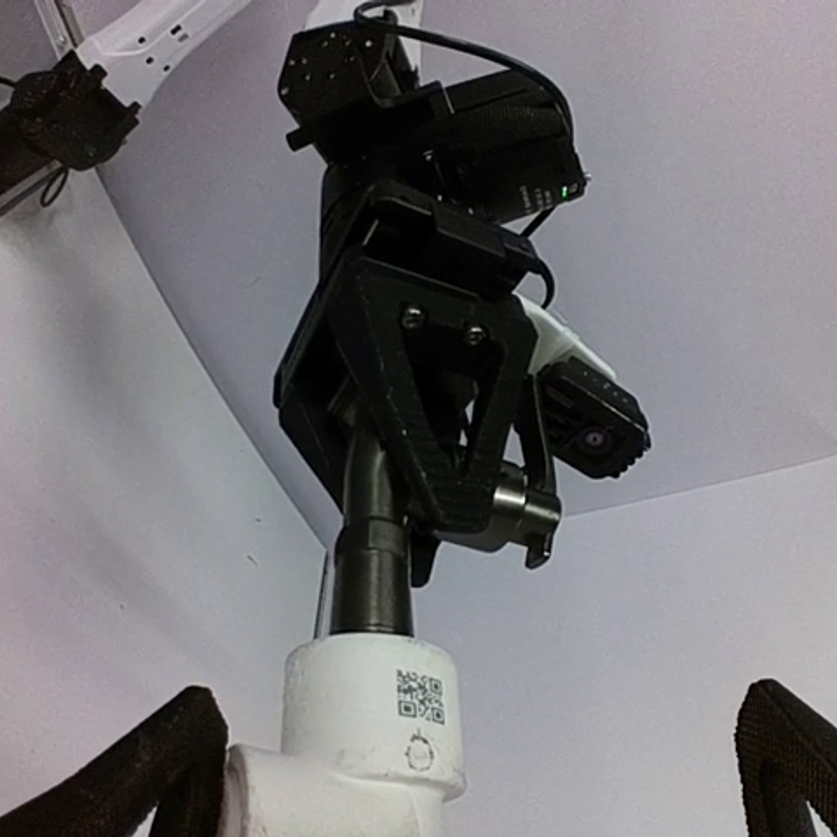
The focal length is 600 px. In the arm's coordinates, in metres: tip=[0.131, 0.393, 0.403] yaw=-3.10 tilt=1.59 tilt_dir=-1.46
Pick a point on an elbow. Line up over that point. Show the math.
Elbow: at (365, 734)
Going straight down, the gripper lands at: (387, 734)
Gap right in the image ≈ -0.002 m
Gap up in the image ≈ -0.002 m
Image right, in the arm's axes = (cos(yaw), sin(yaw)) = (cos(-3.10), sin(-3.10)) = (-0.999, -0.042)
Image up, in the arm's axes = (-sin(yaw), cos(yaw)) = (0.042, -0.999)
Move = gap right · image right + gap up · image up = -0.002 · (-0.999, -0.042) + (-0.002) · (0.042, -0.999) = (0.002, 0.002) m
Target = tip + move = (0.131, 0.393) + (0.002, 0.002) = (0.133, 0.395) m
Length of the move = √(0.002² + 0.002²) = 0.003 m
Lined up before moving (within 0.02 m)? 0.003 < 0.02, so yes
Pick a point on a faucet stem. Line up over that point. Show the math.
Faucet stem: at (370, 565)
Going straight down, the gripper lands at: (387, 734)
Gap right in the image ≈ -0.009 m
Gap up in the image ≈ 0.042 m
Image right, in the arm's axes = (cos(yaw), sin(yaw)) = (cos(-3.10), sin(-3.10)) = (-0.999, -0.042)
Image up, in the arm's axes = (-sin(yaw), cos(yaw)) = (0.042, -0.999)
Move = gap right · image right + gap up · image up = -0.009 · (-0.999, -0.042) + 0.042 · (0.042, -0.999) = (0.011, -0.042) m
Target = tip + move = (0.131, 0.393) + (0.011, -0.042) = (0.142, 0.351) m
Length of the move = √(0.011² + (-0.042)²) = 0.043 m
Lined up before moving (within 0.02 m)? 0.043 ≥ 0.02, so no
